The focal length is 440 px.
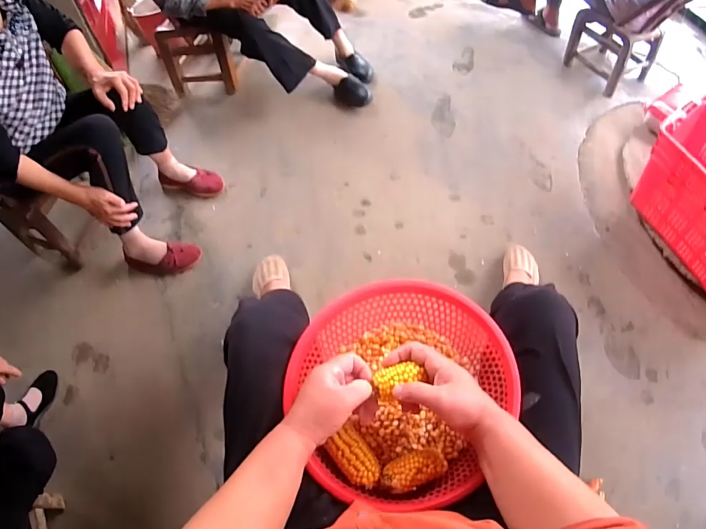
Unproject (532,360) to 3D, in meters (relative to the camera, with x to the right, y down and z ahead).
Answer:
(0.237, 0.127, 0.538)

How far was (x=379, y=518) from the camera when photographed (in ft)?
1.342

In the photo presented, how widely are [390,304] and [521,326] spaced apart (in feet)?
0.643

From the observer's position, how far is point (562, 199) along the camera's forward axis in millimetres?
1260

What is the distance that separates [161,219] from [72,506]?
89.0cm

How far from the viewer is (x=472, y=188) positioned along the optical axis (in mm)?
1282

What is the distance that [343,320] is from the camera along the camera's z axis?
65.1cm

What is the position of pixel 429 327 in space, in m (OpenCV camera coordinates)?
(0.113, 0.093, 0.638)

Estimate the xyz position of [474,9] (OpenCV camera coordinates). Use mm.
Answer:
(644, -1315, 1952)

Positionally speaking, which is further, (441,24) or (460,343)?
(441,24)

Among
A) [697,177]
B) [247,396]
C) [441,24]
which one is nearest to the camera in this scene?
[247,396]

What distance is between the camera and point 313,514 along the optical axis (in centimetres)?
45.6

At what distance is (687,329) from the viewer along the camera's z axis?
101.9 centimetres

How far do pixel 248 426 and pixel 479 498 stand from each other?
0.299m

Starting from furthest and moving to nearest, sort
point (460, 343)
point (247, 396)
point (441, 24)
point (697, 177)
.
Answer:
point (441, 24) → point (697, 177) → point (460, 343) → point (247, 396)

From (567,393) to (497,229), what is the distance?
75.2cm

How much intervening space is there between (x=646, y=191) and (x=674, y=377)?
55.2 centimetres

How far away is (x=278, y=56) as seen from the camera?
130.5cm

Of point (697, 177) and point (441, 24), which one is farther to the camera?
point (441, 24)

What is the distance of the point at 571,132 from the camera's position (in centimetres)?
143.9

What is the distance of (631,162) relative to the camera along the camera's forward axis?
4.231 ft

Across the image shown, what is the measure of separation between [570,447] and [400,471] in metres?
0.230
